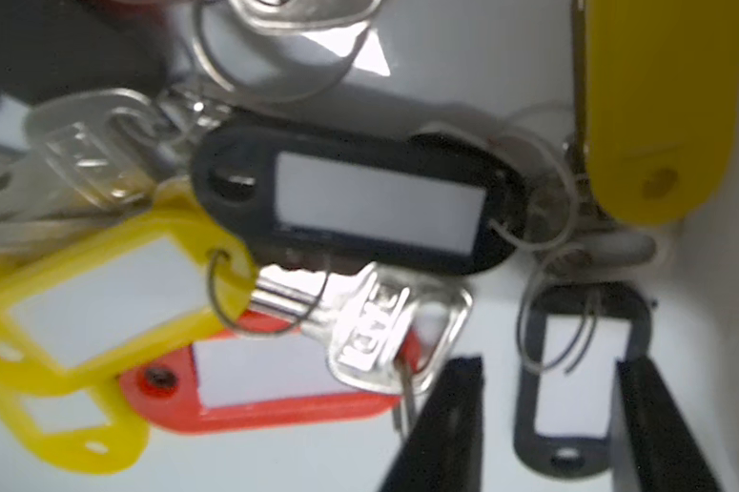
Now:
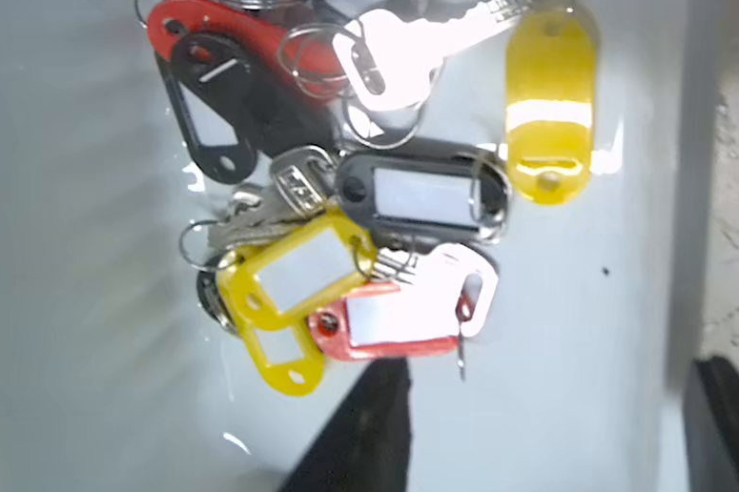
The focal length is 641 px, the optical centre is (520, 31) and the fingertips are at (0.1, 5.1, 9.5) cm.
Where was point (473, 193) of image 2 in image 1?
[470, 206]
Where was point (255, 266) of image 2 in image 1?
[5, 296]
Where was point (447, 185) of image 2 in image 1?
[420, 190]
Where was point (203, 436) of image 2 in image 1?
out of view
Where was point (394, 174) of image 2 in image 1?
[315, 164]
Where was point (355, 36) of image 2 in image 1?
out of view
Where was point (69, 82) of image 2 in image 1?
out of view
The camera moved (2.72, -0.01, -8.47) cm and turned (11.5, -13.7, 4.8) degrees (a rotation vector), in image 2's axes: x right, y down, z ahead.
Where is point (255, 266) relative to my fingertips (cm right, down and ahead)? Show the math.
Match in image 1: (5, 296)
Lens distortion: small
Without the rotation = (5, 296) rotated by (-11.5, 13.7, -4.8) degrees = (208, 445)
Shift in y = 445 - 266 = 179 px
Pixels from centre = 445 - 31 = 414 px
Depth = (focal length * move down - pixels from centre * move ahead) / shift = (641 * (-0.01) - 414 * (-8.47)) / 179 = (-6.41 - (-3506.58)) / 179 = 3500.17 / 179 = 19.6 cm
Right of the camera: about -8.2 cm
Down from the camera: about 6.7 cm
Offset = (right, down, depth) - fingertips = (-8.2, 6.7, 19.6) - (0.1, 5.1, 9.5) = (-8.3, 1.6, 10.1) cm
Would closing now pinch that exact spot? no
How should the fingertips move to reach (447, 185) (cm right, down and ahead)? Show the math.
Match in image 1: (420, 190)
Lens distortion: small
Without the rotation = (420, 190) rotated by (-11.5, 13.7, -4.8) degrees = (593, 337)
Shift in y = 337 - 185 = 152 px
Pixels from centre = 337 - 31 = 306 px
Depth = (focal length * move down - pixels from centre * move ahead) / shift = (641 * (-0.01) - 306 * (-8.47)) / 152 = (-6.41 - (-2591.82)) / 152 = 2585.41 / 152 = 17.0 cm
Right of the camera: about -1.9 cm
Down from the camera: about 3.8 cm
Offset = (right, down, depth) - fingertips = (-1.9, 3.8, 17.0) - (0.1, 5.1, 9.5) = (-2.0, -1.3, 7.5) cm
Would closing now pinch that exact spot? no
